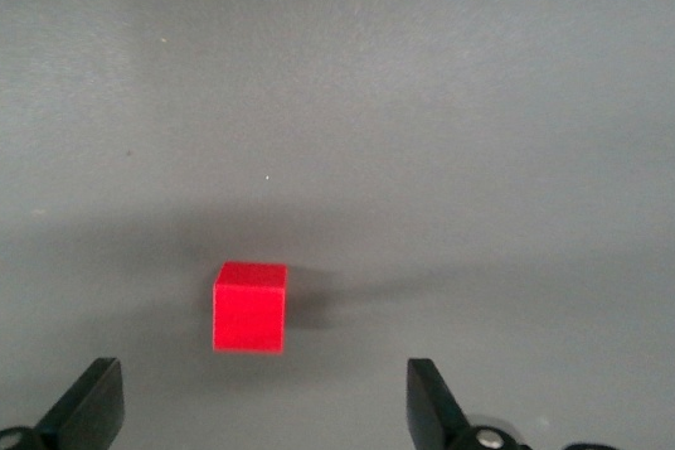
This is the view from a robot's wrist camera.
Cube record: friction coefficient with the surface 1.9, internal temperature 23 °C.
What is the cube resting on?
A plain grey surface

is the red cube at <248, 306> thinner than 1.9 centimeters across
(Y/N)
N.

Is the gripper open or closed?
It is open

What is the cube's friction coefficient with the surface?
1.9

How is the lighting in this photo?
The lighting is soft and rather dim, with blurry shadows on the surface.

